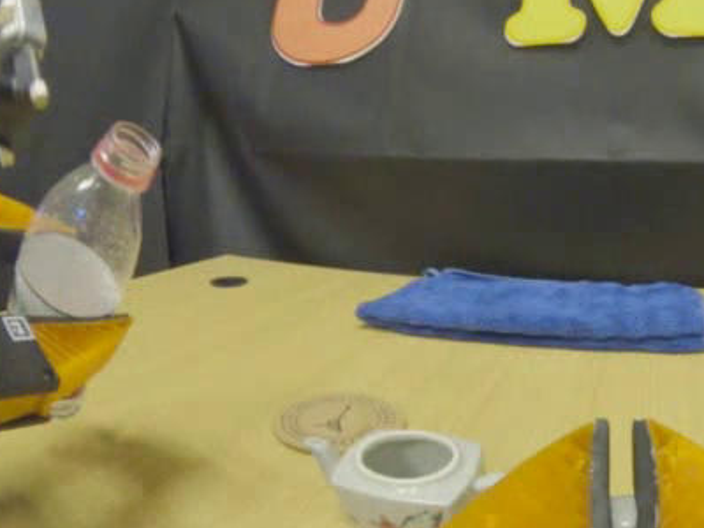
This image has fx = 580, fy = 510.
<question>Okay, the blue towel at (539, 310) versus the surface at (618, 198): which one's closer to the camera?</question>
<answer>It's the blue towel at (539, 310).</answer>
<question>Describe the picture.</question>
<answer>Orange robot grippers work over a light wooden table, one holding a clear plastic bottle, with a small white open teapot, a round coaster and a folded blue towel in front of a dark backdrop with colourful letters.</answer>
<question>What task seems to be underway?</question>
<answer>Handling a bottle near a teapot, perhaps to pour</answer>
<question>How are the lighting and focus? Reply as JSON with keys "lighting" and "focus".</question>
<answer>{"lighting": "adequate indoor light", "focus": "slightly soft"}</answer>
